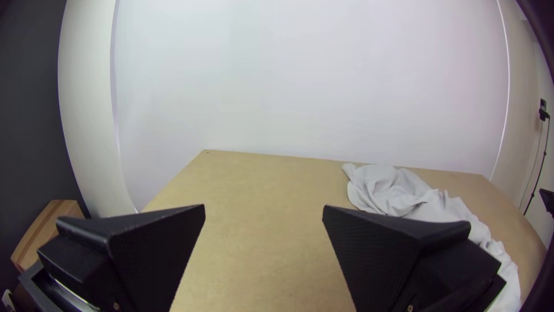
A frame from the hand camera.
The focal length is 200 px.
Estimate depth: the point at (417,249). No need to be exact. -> I'd say 4 cm.
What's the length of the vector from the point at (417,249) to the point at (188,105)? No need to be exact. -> Just about 61 cm.
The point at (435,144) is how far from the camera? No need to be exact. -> 52 cm or so.
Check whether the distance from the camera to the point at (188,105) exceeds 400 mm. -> Yep.
